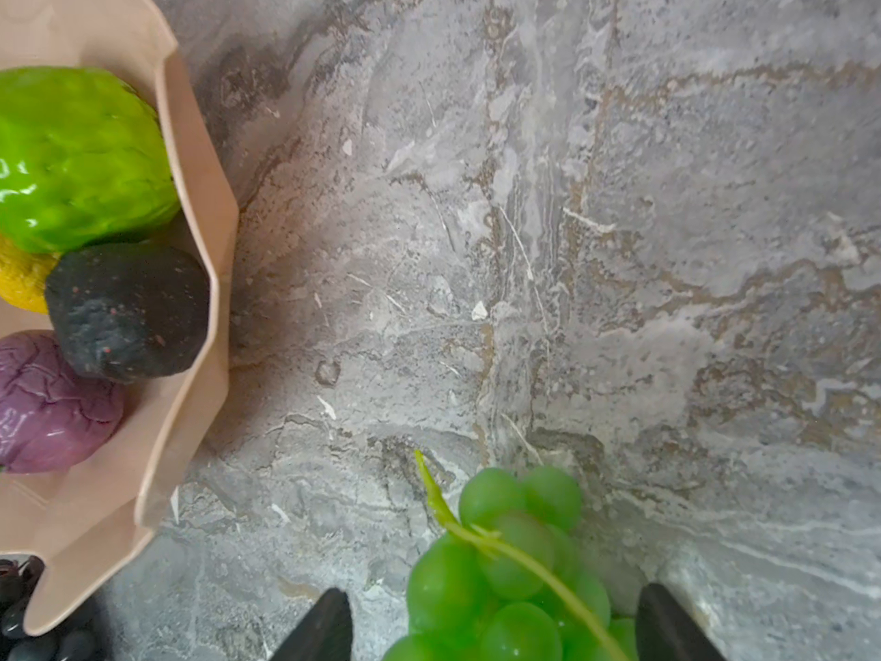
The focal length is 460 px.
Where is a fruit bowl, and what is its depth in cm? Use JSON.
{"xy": [72, 15], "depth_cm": 19.0}
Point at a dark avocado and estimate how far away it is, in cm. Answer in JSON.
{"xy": [127, 297], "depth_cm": 16.5}
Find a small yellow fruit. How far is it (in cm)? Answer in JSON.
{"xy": [13, 271], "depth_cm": 19.7}
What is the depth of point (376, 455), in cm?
17.9
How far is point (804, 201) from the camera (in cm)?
11.4
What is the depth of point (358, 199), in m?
0.180
